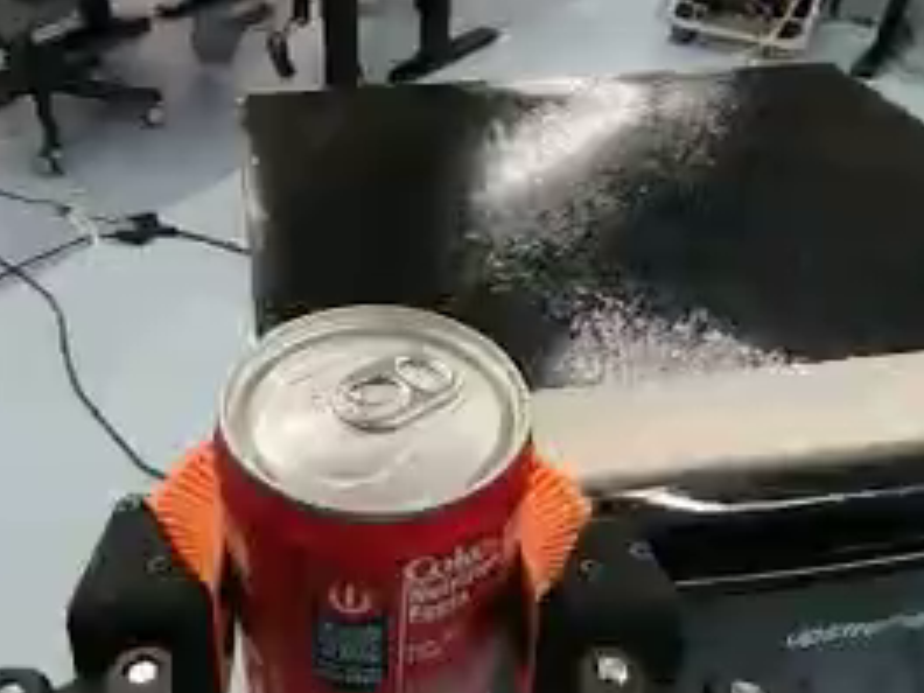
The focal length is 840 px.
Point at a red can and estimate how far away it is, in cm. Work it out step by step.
Position in the image: (376, 460)
Endpoints: (232, 563), (516, 563)
Span in pixels = 516 − 232 = 284 px
Real span ≈ 5.2 cm
Distance from the camera = focal length × real span / span in pixels = 840 × 5.2 / 284 = 15.4 cm
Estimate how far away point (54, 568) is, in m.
1.19
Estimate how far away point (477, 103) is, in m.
0.61
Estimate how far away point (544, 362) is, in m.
0.38
